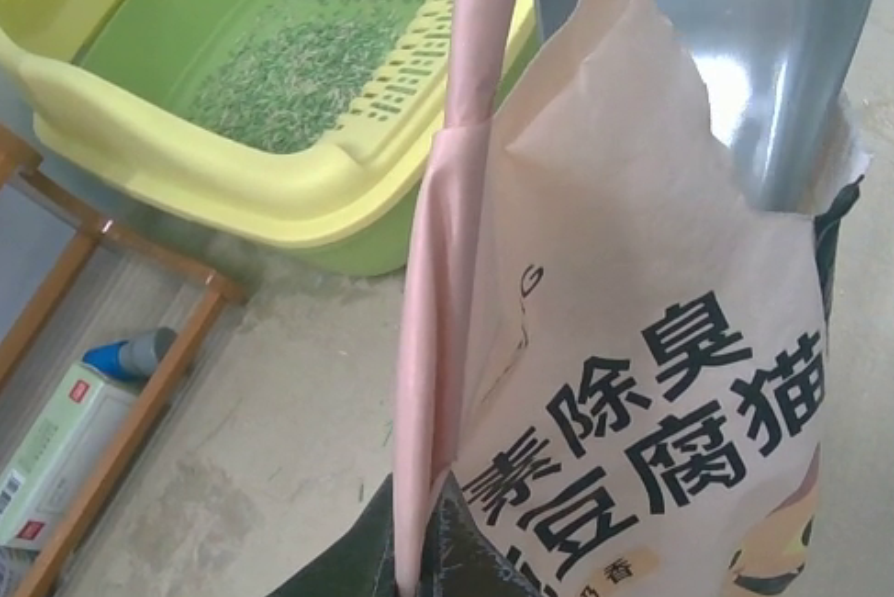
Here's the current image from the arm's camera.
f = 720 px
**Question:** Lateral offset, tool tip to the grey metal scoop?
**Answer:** Right: 0.086 m.

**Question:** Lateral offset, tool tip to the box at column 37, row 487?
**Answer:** Left: 0.242 m.

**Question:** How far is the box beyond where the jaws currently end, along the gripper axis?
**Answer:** About 0.150 m.

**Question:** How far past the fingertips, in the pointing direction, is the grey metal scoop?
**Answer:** About 0.084 m.

